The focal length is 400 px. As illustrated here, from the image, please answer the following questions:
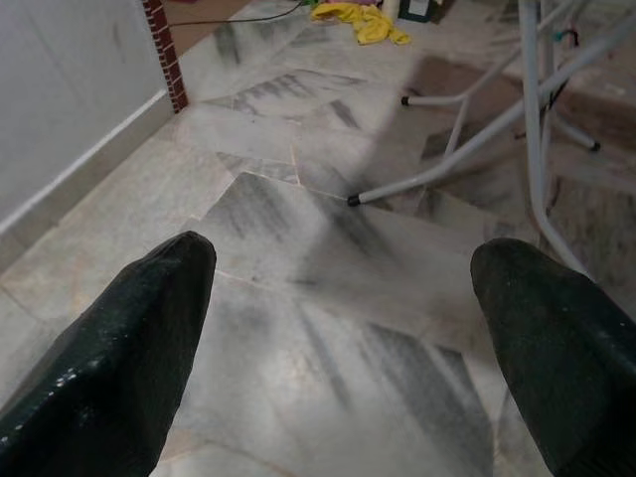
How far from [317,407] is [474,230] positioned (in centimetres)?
57.6

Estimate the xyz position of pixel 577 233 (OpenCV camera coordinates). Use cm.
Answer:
(65.2, -0.6, 101.5)

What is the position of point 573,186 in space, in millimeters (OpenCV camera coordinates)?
(709, -137, 1120)

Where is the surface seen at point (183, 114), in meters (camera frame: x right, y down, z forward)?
(-0.429, -0.379, 1.260)

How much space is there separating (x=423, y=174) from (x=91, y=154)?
83.4 centimetres

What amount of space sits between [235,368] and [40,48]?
77.8cm

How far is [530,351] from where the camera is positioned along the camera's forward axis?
7.6cm

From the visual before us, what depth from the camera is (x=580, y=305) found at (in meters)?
0.067

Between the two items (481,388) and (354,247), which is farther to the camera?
(354,247)

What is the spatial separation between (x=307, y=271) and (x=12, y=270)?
2.187 feet

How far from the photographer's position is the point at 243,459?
0.698 m

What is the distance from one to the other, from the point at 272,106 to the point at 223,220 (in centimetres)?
48.6

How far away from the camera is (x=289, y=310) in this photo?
2.849 ft

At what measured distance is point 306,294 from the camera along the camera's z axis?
2.927 ft

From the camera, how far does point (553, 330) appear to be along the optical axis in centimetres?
6.9

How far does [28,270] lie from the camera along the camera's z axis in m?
0.905

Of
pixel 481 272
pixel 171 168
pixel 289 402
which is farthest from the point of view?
pixel 171 168

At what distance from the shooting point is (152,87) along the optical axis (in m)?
1.150

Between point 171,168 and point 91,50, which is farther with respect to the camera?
point 171,168

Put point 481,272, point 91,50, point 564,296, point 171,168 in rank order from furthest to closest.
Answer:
point 171,168 > point 91,50 > point 481,272 > point 564,296

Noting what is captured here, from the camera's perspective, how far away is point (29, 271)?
0.903m

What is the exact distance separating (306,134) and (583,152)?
83.9 centimetres
